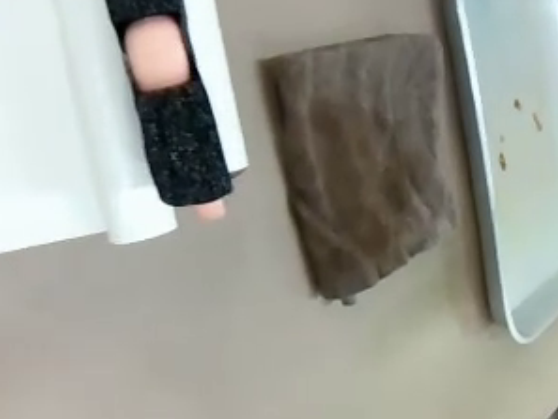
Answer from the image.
what is distance of the spot at x=224, y=27 to the camera
Measure in centimeters. Just the number. 38.5
How far away from the viewer does the spot at x=384, y=23 sit in centimeters? Just the number. 49.0
Give me the range from the camera to the spot at x=305, y=62. Measure in centimeters. Just the number. 40.9
Of the spot at x=47, y=19 and the spot at x=339, y=378, which has the smaller depth? spot at x=47, y=19
Does the camera see the spot at x=111, y=96 at a greater distance than the spot at x=230, y=158? Write 1 for yes and 0 for no. 0
